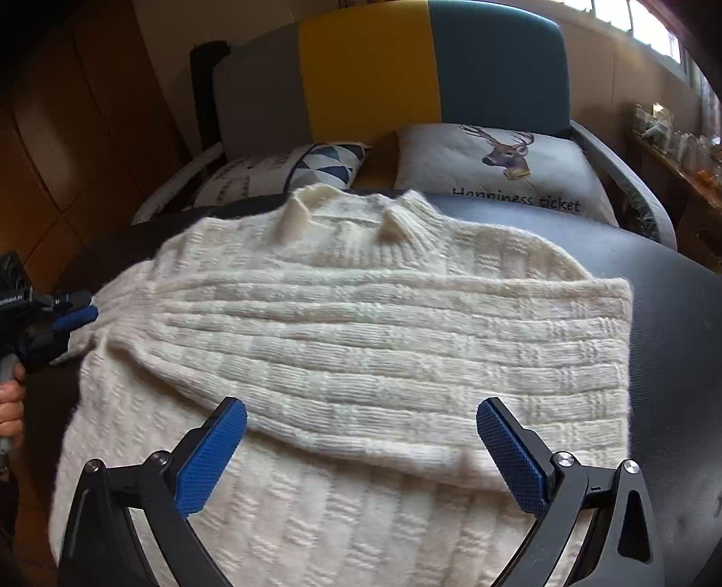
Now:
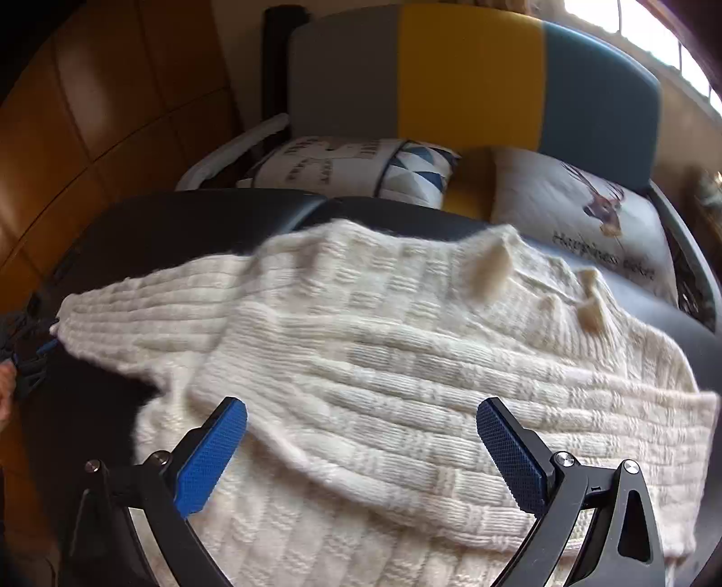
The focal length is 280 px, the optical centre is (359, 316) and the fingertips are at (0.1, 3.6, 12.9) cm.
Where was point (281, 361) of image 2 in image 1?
[151, 309]
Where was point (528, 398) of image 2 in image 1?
[286, 299]
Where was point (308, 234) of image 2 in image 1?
[184, 233]
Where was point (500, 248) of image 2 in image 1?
[291, 201]
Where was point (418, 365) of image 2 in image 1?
[215, 292]
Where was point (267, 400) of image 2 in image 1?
[139, 330]
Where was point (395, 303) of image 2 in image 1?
[224, 261]
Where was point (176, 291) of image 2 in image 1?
[114, 292]
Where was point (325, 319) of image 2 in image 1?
[178, 280]
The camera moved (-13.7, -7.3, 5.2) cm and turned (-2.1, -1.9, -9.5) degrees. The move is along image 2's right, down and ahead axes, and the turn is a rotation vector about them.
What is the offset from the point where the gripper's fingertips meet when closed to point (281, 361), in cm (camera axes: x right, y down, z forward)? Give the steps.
In image 1: (151, 309)
Lens distortion: too large to triangulate
Depth by eye ≈ 16.1 cm
Right of the camera ≈ -4.6 cm
Down from the camera ≈ 2.7 cm
From the fingertips = (right, down, depth) - fingertips = (-4.6, 2.7, 16.1) - (0.1, 3.6, 12.9) = (-4.7, -0.9, 3.2) cm
Is that point where the fingertips would close? no
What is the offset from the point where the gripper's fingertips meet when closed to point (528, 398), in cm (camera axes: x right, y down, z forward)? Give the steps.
In image 1: (286, 299)
Lens distortion: too large to triangulate
Depth by eye ≈ 13.3 cm
Right of the camera ≈ 9.7 cm
Down from the camera ≈ 4.7 cm
From the fingertips = (right, down, depth) - fingertips = (9.7, 4.7, 13.3) - (0.1, 3.6, 12.9) = (9.6, 1.1, 0.4) cm
Is that point where the fingertips would close? no
